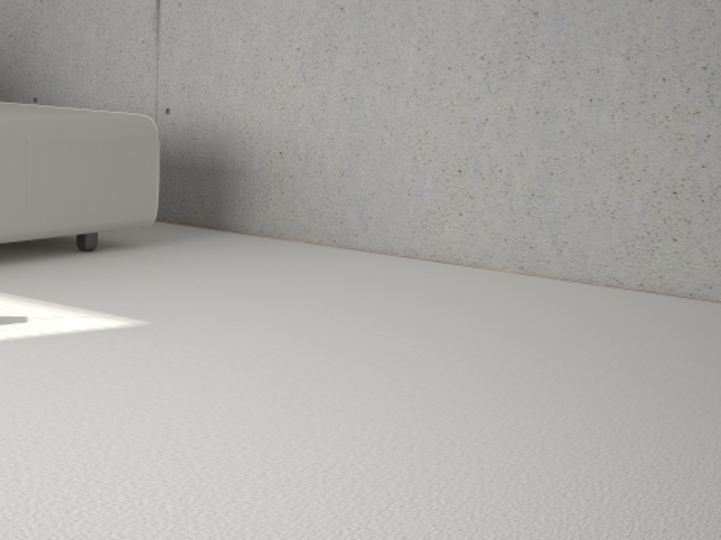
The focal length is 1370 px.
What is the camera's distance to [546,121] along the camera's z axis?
5.11m

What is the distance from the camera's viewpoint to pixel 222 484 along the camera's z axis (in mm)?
2548

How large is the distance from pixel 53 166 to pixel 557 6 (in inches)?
75.5

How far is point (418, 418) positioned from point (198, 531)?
2.92ft

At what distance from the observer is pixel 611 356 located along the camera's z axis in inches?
151

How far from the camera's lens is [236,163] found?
5.96 m

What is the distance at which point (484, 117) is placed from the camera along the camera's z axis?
17.2ft

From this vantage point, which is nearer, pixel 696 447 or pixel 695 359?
pixel 696 447

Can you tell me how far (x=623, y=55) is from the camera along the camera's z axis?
4.91m

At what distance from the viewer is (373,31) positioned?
5496 mm

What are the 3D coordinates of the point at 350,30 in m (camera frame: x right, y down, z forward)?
(-0.04, -0.97, 5.56)

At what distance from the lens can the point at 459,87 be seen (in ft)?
17.4

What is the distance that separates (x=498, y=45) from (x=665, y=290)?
112 centimetres

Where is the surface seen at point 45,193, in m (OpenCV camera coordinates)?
(-1.13, -0.28, 4.91)

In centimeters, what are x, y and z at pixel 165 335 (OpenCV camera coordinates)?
(-54, 18, 382)

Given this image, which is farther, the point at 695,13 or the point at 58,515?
the point at 695,13

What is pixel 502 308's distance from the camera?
4490mm

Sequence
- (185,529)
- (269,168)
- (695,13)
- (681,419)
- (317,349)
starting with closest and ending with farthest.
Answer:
(185,529), (681,419), (317,349), (695,13), (269,168)

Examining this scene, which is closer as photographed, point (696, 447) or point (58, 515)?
point (58, 515)

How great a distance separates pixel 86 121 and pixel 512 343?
6.55 feet

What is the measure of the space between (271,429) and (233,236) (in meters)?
2.98

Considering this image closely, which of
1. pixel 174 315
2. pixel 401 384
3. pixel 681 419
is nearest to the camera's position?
pixel 681 419

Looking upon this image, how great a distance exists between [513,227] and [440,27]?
0.83 metres
